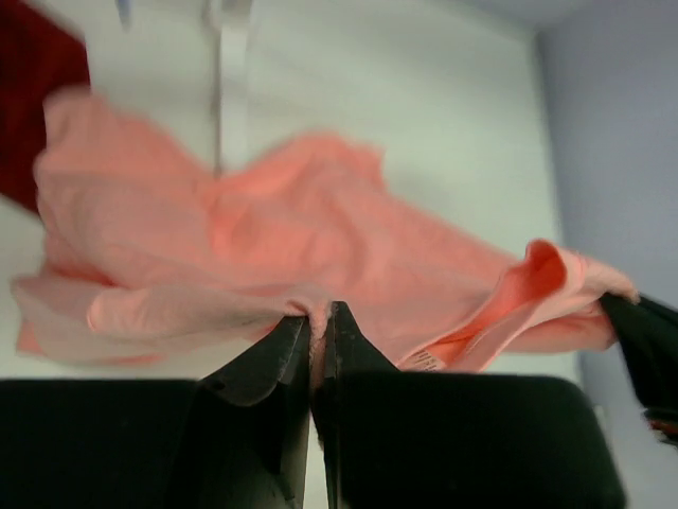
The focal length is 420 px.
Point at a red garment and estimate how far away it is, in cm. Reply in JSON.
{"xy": [43, 58], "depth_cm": 33.9}
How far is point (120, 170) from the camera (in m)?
0.371
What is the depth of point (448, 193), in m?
0.603
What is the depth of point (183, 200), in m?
0.392
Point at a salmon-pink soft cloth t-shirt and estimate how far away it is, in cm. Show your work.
Location: (171, 259)
Edge pixels: (44, 220), (607, 323)
Apparent size = sqrt((607 - 44)^2 + (323 - 220)^2) = 572 px
Physical size ≈ 44.5 cm
Distance from the camera = focal length * physical size / apparent size = 420 * 44.5 / 572 = 32.7 cm
